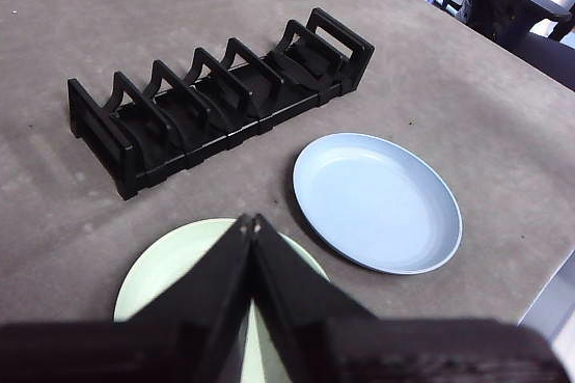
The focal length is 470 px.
fingertip plane to the black plate rack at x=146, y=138:
375 millimeters.
the black plate rack horizontal side vs hand:
Left.
